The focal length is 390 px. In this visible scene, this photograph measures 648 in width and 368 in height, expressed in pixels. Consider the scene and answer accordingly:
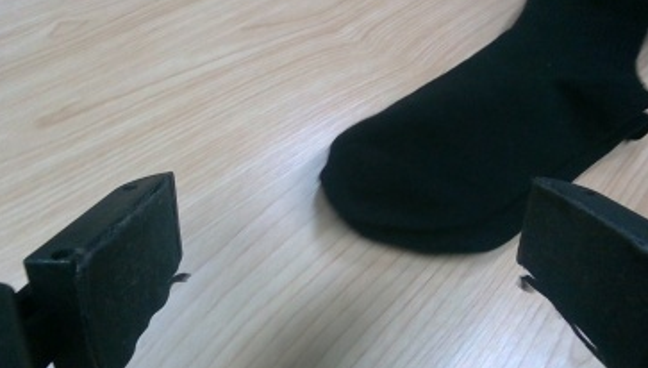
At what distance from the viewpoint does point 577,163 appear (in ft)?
0.655

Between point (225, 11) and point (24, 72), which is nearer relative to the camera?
point (24, 72)

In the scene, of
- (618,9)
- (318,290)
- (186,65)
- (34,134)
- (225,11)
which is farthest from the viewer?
(618,9)

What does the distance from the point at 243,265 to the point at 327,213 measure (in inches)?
1.66

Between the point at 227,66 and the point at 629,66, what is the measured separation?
239 mm

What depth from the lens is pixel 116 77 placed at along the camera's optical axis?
7.69 inches

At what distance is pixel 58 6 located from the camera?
21.9cm

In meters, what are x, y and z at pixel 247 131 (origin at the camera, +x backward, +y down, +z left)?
(-0.187, -0.026, 0.037)

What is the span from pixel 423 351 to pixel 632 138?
0.570 feet

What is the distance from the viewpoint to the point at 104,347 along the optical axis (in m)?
0.065

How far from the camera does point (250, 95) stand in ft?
0.656

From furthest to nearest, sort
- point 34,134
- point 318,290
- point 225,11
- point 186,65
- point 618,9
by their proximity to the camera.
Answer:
point 618,9 > point 225,11 > point 186,65 > point 34,134 > point 318,290

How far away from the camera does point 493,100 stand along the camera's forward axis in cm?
21.0

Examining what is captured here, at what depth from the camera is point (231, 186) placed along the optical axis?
0.170 meters

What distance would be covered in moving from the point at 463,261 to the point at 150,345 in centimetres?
12.6

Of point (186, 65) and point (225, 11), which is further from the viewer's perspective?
point (225, 11)

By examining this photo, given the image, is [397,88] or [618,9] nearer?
[397,88]

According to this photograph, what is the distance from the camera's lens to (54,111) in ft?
0.589

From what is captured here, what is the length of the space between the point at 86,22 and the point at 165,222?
19.1cm

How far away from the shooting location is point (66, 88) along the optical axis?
0.615ft

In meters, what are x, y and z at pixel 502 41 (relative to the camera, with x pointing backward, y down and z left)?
(-0.239, -0.087, -0.110)

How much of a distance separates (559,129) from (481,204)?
8.0 cm

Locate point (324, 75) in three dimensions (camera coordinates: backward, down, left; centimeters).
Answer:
(-21.5, -6.0, 0.0)
